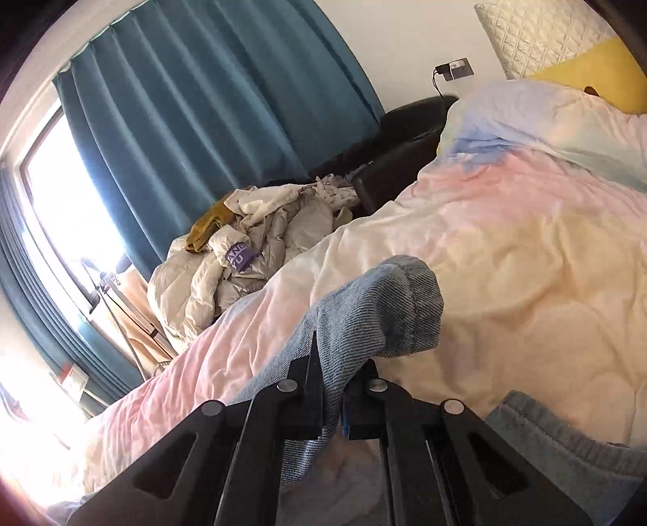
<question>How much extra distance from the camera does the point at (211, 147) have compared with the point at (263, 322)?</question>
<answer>70.6 cm.</answer>
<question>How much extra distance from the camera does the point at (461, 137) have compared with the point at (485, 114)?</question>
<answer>10.3 cm.</answer>
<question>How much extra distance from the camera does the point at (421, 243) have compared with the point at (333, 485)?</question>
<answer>15.6 cm.</answer>
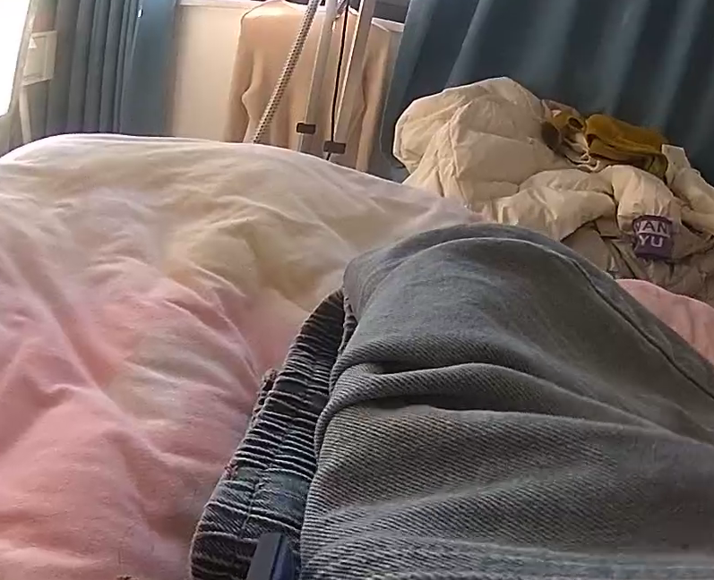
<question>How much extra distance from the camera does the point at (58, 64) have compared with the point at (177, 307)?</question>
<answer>107.8 cm.</answer>
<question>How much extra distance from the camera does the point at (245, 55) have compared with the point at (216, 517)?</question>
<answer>119.1 cm.</answer>
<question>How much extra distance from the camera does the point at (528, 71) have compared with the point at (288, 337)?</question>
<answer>101.6 cm.</answer>
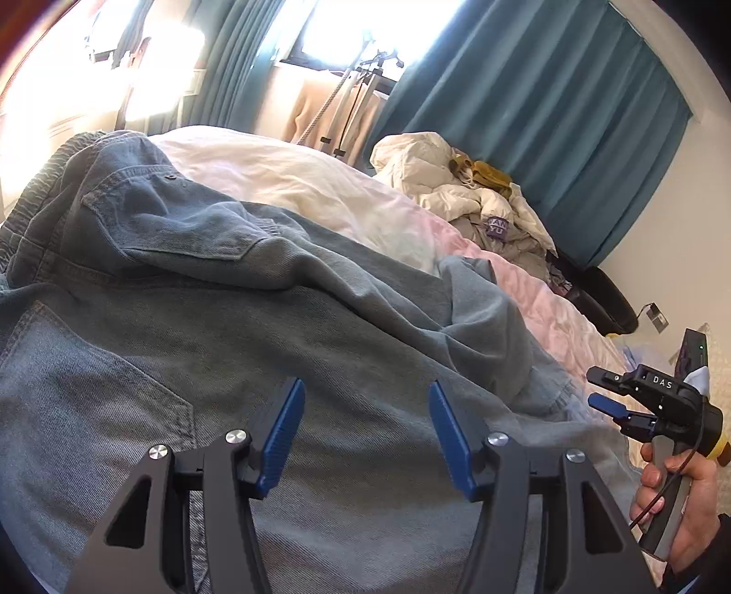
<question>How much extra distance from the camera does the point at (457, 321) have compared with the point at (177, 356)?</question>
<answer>14.6 cm.</answer>
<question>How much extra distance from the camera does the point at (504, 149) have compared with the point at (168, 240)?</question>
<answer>100.0 cm.</answer>
